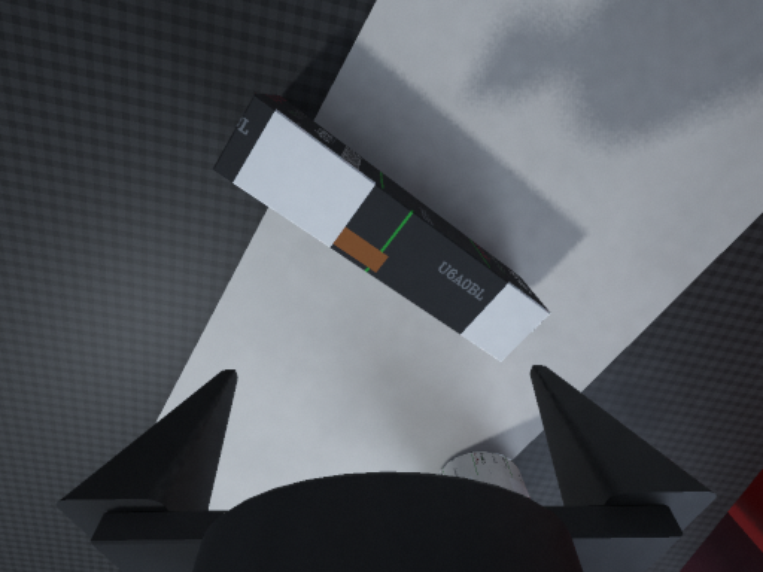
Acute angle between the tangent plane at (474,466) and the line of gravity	0°
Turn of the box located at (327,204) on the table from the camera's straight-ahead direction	51°
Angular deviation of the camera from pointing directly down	24°
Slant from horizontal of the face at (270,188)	0°
